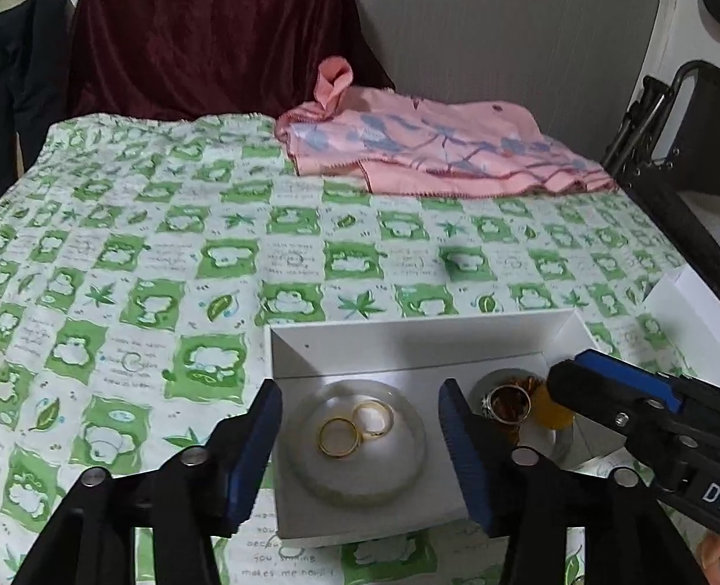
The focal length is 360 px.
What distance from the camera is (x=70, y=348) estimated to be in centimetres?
17.2

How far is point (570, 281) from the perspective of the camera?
293 millimetres

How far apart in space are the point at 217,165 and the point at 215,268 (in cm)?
16.7

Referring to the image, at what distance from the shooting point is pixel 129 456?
0.138 metres

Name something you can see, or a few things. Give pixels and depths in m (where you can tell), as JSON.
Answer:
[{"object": "white lid", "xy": [710, 320]}, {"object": "pink cloth", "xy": [436, 151], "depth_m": 0.414}, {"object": "white open box", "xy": [407, 350], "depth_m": 0.189}]

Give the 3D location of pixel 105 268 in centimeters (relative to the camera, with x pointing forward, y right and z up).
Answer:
(22.5, -19.4, 1.9)

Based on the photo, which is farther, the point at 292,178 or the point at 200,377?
the point at 292,178

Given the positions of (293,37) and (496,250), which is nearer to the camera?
(496,250)

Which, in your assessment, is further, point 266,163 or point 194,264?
point 266,163

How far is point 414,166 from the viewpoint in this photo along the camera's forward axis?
354 mm

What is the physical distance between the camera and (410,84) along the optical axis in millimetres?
648

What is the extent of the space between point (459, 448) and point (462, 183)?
332 mm

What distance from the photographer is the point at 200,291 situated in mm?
224

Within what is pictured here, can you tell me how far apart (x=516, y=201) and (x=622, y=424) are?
1.109ft

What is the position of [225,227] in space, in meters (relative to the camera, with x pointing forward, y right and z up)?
(0.274, -0.109, 0.052)

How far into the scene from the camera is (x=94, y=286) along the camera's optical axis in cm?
21.1

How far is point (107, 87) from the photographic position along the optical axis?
0.390m

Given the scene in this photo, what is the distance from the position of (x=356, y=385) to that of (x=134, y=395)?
124mm
